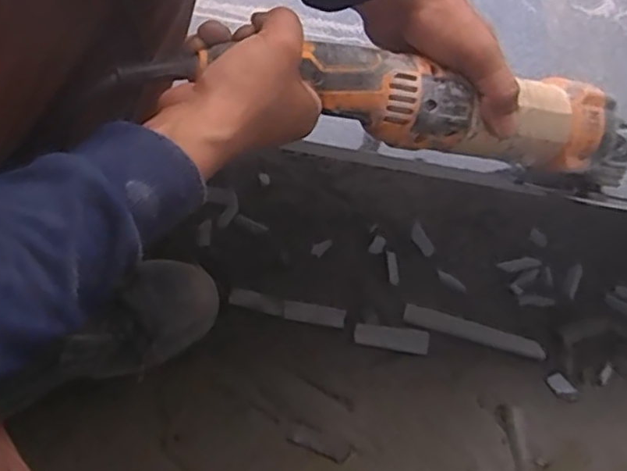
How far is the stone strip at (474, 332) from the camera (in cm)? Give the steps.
Endpoints: (404, 312), (545, 351)
Actual size ≈ 15.7 cm
Size in pixels = sqrt((545 - 404)^2 + (351 - 312)^2) = 146 px
Focal length ≈ 620 px
Depth = focal length * actual size / size in pixels = 620 * 15.7 / 146 = 66.7 cm
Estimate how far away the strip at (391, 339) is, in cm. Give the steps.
Endpoints: (354, 331), (428, 344)
Actual size ≈ 8.0 cm
Size in pixels = sqrt((428 - 354)^2 + (344 - 331)^2) = 75 px
Depth = focal length * actual size / size in pixels = 620 * 8.0 / 75 = 66.1 cm
